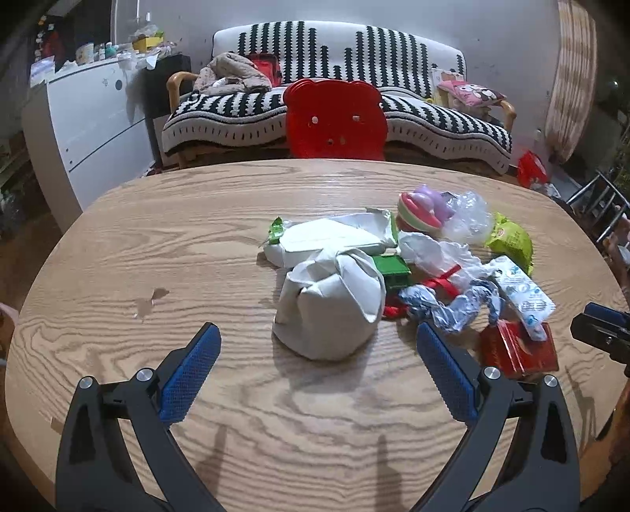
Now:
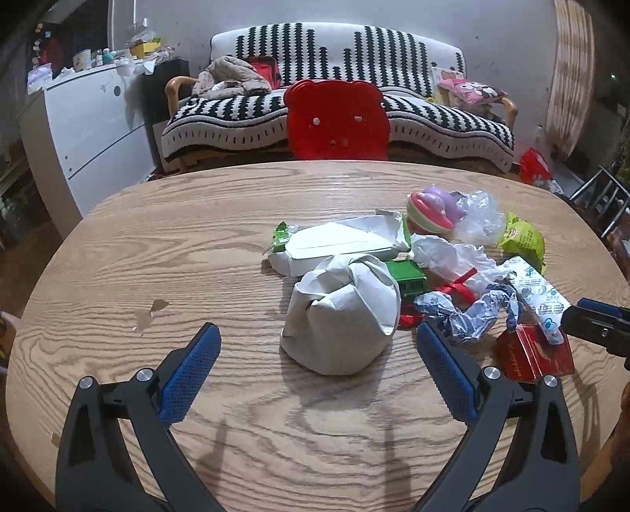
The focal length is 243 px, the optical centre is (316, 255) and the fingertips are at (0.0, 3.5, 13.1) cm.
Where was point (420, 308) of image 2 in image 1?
[404, 300]
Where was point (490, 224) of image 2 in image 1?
[476, 223]
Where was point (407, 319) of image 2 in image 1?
[392, 311]
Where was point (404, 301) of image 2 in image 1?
[389, 293]
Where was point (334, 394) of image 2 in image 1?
[321, 378]
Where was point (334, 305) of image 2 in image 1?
[322, 293]
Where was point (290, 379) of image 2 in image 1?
[281, 362]
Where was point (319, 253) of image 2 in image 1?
[311, 246]
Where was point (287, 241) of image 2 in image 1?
[281, 235]
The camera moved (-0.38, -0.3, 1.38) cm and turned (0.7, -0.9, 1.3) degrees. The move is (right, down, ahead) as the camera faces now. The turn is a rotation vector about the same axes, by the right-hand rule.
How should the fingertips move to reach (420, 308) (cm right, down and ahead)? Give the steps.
Same point in image 1: (404, 300)
Lens distortion: too large to triangulate
Depth ≈ 16.2 cm
Right of the camera ≈ 7.6 cm
Down from the camera ≈ 3.8 cm
From the fingertips = (right, down, depth) - fingertips = (7.6, 3.8, 16.2) - (0.0, 3.5, 13.1) = (7.6, 0.3, 3.1) cm
Would the fingertips close on that exact spot? no
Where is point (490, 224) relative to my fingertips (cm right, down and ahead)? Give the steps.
Same point in image 1: (476, 223)
Lens distortion: too large to triangulate
Depth ≈ 19.9 cm
Right of the camera ≈ 17.7 cm
Down from the camera ≈ -3.2 cm
From the fingertips = (right, down, depth) - fingertips = (17.7, -3.2, 19.9) - (0.0, 3.5, 13.1) = (17.7, -6.7, 6.8) cm
Would the fingertips close on that exact spot? no
